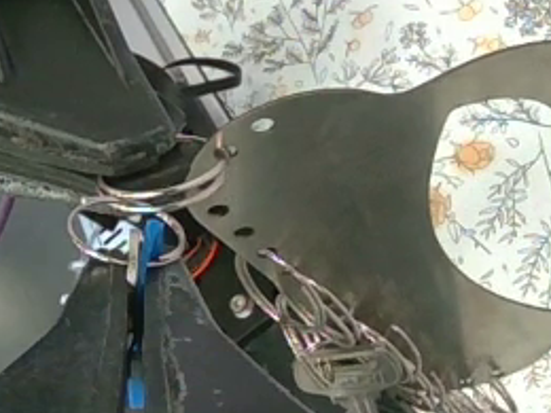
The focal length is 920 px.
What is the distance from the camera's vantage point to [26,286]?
2.104ft

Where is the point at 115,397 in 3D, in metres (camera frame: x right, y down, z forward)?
(-0.016, 0.018, 0.088)

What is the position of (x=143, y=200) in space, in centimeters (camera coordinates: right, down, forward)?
(-2.3, -0.1, 15.5)

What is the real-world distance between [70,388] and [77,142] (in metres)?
0.074

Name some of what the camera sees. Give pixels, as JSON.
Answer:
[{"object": "keys", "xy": [338, 365]}, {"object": "keyring", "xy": [164, 195]}, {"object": "flat metal plate", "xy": [316, 202]}]

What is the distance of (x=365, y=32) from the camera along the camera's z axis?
0.570 m

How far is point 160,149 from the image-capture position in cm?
15.6

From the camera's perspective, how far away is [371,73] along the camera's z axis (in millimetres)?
556

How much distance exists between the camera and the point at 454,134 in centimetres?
50.8

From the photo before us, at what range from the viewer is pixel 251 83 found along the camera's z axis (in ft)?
1.979

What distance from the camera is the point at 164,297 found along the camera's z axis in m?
0.119

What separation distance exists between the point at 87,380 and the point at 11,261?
0.598 meters

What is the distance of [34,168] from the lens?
163 mm
